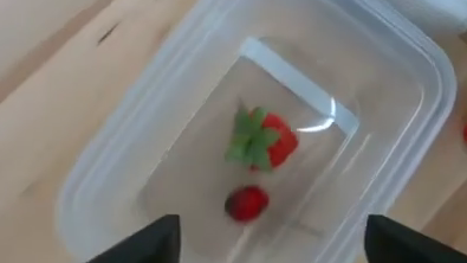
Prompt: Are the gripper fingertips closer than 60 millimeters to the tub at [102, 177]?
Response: no

